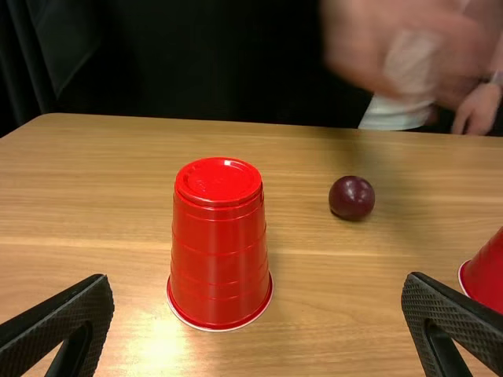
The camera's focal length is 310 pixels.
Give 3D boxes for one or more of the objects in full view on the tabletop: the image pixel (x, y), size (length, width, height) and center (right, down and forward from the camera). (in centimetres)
red plastic cup: [220, 280], [7.2, 7.1, 11.4], [-2.2, 4.8, 23.8] cm

